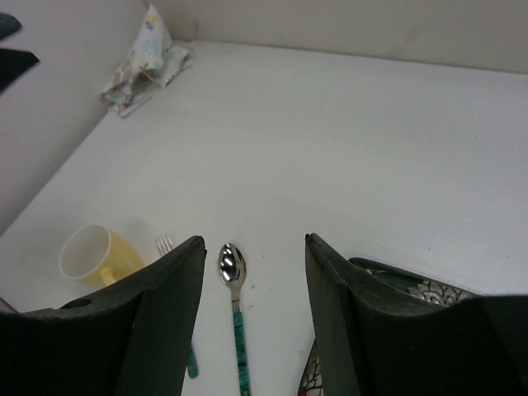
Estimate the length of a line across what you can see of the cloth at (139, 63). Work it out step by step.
Physical span ≈ 21.7 cm
Edge pixels: (103, 99), (170, 35)
Span in pixels = sqrt((170 - 103)^2 + (99 - 35)^2) = 93 px
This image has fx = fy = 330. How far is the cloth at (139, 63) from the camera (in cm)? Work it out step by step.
Distance from the camera = focal length * physical span / span in pixels = 330 * 21.7 / 93 = 77.0 cm
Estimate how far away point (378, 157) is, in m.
0.509
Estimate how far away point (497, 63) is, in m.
0.529
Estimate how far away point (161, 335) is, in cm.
8.4
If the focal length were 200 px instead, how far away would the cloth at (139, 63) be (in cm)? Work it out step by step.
Distance from the camera = focal length * physical span / span in pixels = 200 * 21.7 / 93 = 46.7 cm
